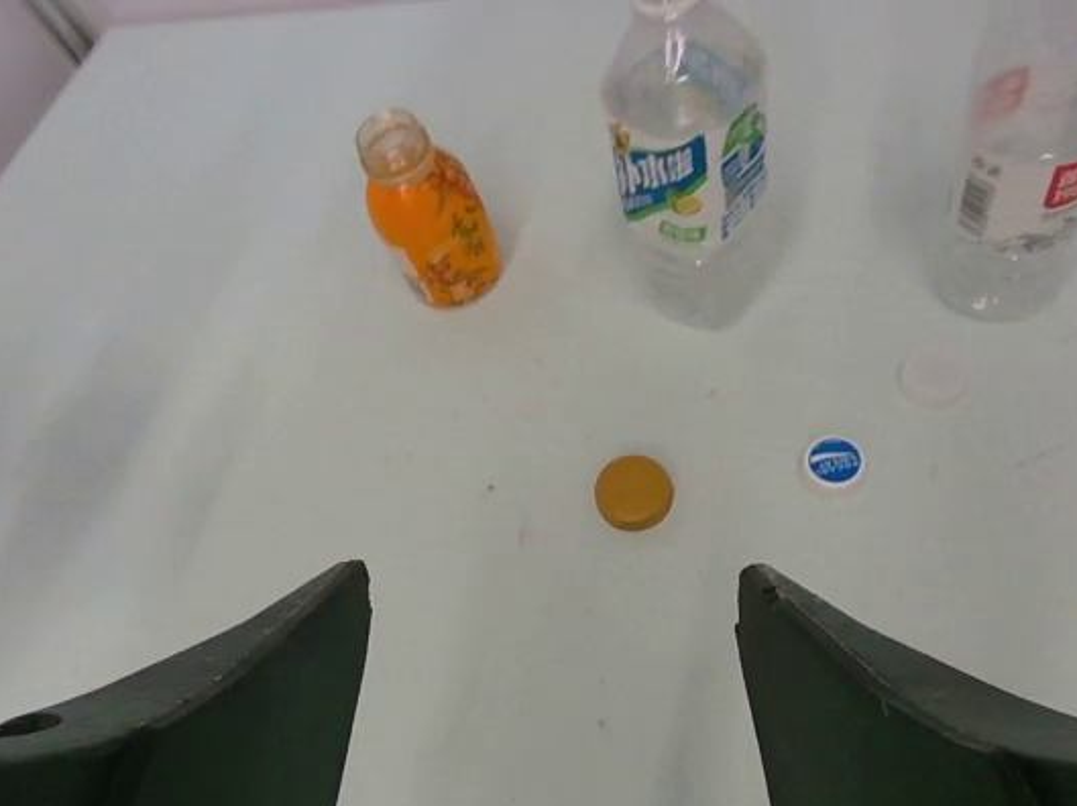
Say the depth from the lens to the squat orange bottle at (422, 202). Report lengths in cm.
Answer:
about 44.1 cm
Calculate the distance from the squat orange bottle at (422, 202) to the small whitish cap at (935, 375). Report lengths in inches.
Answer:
about 11.4 in
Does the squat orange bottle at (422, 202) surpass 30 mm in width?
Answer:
yes
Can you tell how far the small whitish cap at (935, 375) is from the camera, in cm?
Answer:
about 40.5 cm
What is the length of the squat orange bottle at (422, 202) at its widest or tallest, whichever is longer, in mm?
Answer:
about 117 mm
